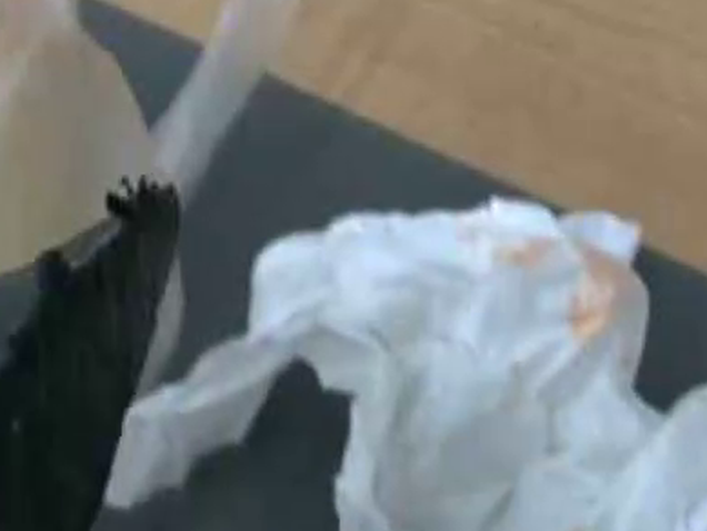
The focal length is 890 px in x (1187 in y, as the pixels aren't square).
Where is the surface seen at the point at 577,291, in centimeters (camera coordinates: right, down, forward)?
(3.0, 0.3, 11.6)

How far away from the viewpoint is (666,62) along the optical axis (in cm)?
20.3

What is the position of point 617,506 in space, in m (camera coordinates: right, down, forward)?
(0.032, 0.022, 0.104)

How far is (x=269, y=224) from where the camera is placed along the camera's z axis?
0.565ft

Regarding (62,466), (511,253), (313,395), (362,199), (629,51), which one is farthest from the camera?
(629,51)

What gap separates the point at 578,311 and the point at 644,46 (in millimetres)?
110

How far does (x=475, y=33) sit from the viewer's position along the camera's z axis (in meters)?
0.209

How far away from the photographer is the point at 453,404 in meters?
0.115

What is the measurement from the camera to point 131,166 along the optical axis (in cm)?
14.9

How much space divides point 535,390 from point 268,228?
73 millimetres

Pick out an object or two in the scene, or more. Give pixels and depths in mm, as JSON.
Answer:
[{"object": "crumpled white tissue wad", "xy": [564, 511], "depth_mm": 106}]

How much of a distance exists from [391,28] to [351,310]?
9.9 centimetres

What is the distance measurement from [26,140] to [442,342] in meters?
0.060

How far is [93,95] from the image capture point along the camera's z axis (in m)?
0.140

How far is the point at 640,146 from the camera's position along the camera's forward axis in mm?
188

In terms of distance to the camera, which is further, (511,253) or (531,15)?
(531,15)

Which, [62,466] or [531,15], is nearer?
[62,466]

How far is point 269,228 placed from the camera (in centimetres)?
17.2
